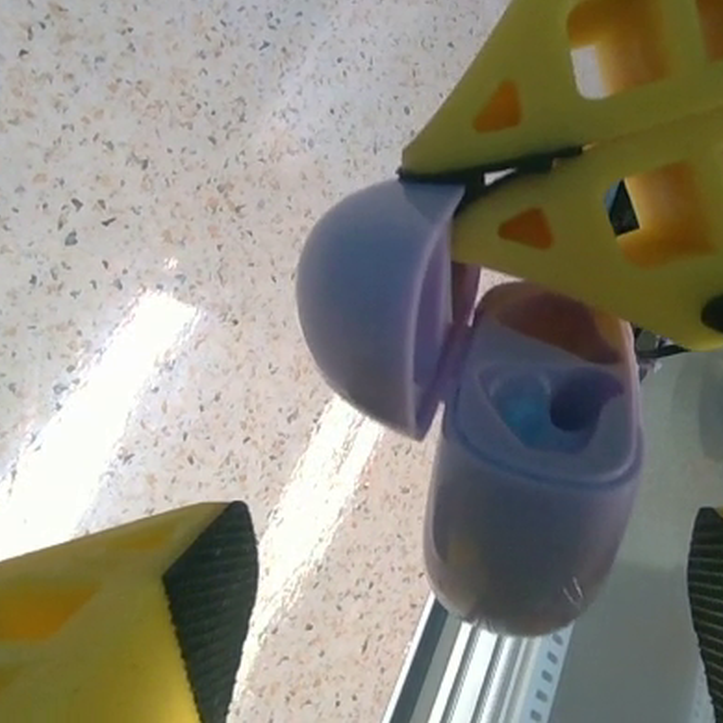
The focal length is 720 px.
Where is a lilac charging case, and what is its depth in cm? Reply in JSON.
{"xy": [529, 371], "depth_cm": 8.0}
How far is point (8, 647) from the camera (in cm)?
6.1
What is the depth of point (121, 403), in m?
0.209
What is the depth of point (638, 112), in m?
0.074
